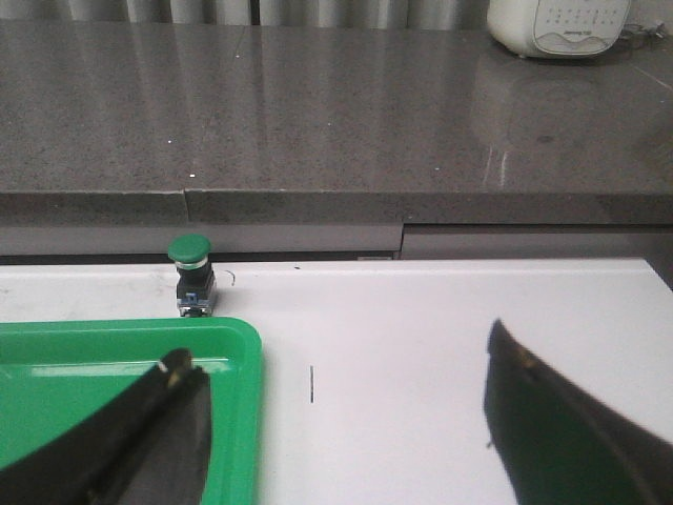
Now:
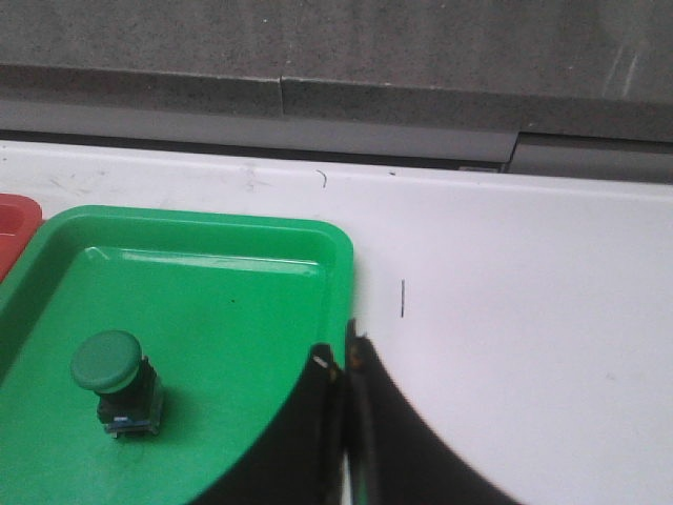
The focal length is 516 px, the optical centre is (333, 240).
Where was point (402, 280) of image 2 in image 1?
[310, 366]
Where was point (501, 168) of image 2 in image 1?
[393, 256]
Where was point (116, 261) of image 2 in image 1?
[19, 379]
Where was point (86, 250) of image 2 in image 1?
out of view
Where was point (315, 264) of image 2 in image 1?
[225, 360]
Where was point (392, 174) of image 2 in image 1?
[297, 268]
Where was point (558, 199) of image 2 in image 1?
[444, 279]
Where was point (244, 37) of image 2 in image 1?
[150, 156]
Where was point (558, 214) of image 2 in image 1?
[445, 292]
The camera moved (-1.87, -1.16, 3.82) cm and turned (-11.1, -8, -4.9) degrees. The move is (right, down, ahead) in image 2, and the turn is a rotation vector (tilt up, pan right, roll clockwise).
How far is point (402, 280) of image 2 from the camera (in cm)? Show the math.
Same point in image 1: (310, 366)
Lens distortion: small
Corrected for the turn = (310, 366) rotated by (11.1, 8, 4.9) degrees = (376, 264)
Disparity in x = 376 − 402 = -26 px
Pixels from centre = 376 − 333 = 43 px
Depth = (focal length × move right − pixels from centre × move ahead) ÷ disparity = (516 × (-1.87) − 43 × 3.82) ÷ (-26) = (-964.92 − 164.26) ÷ (-26) = -1129.18 ÷ (-26) = 43.4 cm
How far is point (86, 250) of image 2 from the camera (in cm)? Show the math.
Same point in image 1: out of view, so can't triangulate
Depth ≈ 44.5 cm
